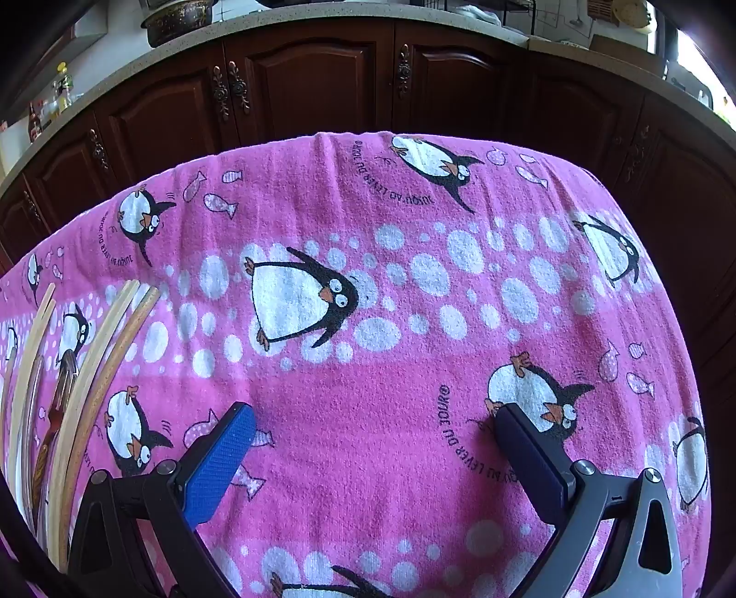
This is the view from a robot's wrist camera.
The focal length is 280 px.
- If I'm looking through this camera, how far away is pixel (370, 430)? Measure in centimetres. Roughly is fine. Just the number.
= 10
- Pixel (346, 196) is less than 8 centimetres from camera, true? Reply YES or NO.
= NO.
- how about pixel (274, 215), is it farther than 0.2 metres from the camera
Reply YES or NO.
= NO.
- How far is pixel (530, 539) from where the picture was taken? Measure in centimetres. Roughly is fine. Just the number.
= 7
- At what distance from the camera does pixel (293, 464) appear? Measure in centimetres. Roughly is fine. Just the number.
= 9
